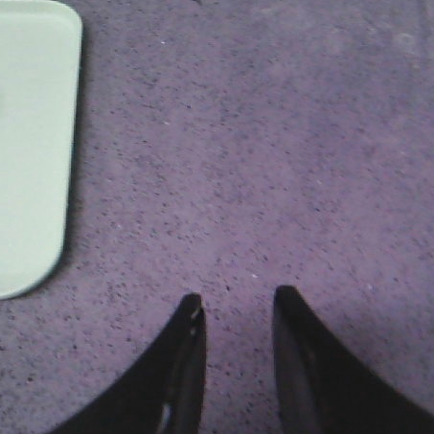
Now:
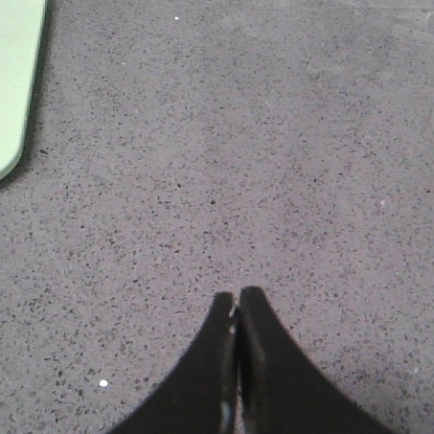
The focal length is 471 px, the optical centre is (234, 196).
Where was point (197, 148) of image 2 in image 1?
[247, 242]
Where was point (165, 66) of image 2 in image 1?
[211, 129]
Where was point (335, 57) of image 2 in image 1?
[392, 124]
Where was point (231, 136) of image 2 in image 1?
[282, 226]
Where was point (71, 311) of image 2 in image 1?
out of view
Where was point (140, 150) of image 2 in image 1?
[187, 241]
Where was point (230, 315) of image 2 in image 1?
on the gripper
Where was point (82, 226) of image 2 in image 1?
[128, 339]
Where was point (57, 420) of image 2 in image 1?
out of view
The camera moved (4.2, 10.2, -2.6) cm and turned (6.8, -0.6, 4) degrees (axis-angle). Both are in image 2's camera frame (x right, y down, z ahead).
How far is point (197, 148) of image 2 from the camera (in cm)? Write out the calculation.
Match in image 1: (247, 242)
Lens distortion: small
Without the rotation = (247, 242) rotated by (-6.8, 0.6, -4) degrees = (257, 298)
Disparity in y = 298 - 148 = 150 px
Pixels from centre = 298 - 196 = 102 px
Depth = (focal length * move down - pixels from centre * move ahead) / disparity = (471 * 10.2 - 102 * (-2.6)) / 150 = (4804.2 - (-265.2)) / 150 = 5069.4 / 150 = 33.8 cm
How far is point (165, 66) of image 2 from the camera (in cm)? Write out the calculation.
Match in image 1: (211, 129)
Lens distortion: small
Without the rotation = (211, 129) rotated by (-6.8, 0.6, -4) degrees = (214, 187)
Disparity in y = 187 - 66 = 121 px
Pixels from centre = 187 - 196 = -9 px
Depth = (focal length * move down - pixels from centre * move ahead) / disparity = (471 * 10.2 - (-9) * (-2.6)) / 121 = (4804.2 - 23.4) / 121 = 4780.8 / 121 = 39.5 cm
